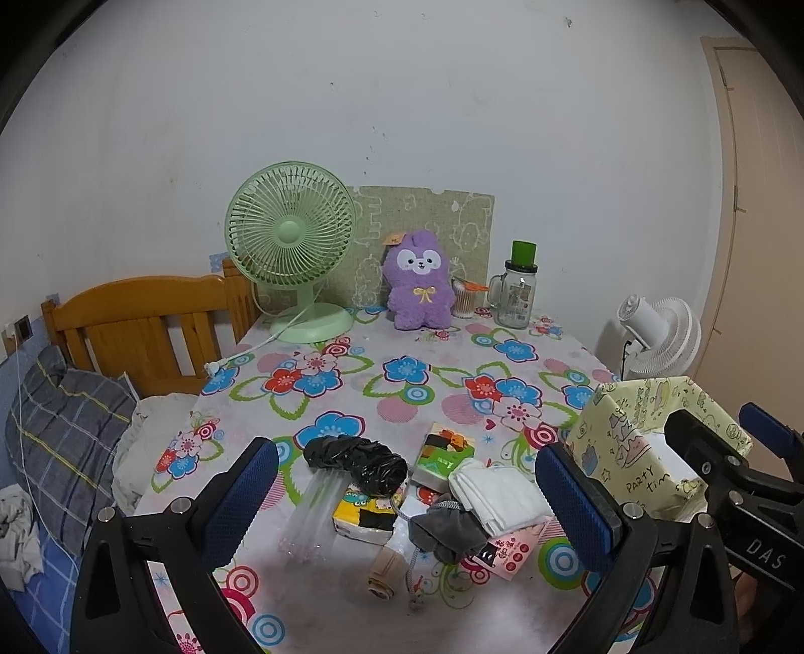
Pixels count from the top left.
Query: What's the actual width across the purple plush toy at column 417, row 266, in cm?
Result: 11.9 cm
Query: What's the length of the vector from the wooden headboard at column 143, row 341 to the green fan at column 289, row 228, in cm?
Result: 62.4 cm
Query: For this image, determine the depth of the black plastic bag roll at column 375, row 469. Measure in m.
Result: 0.240 m
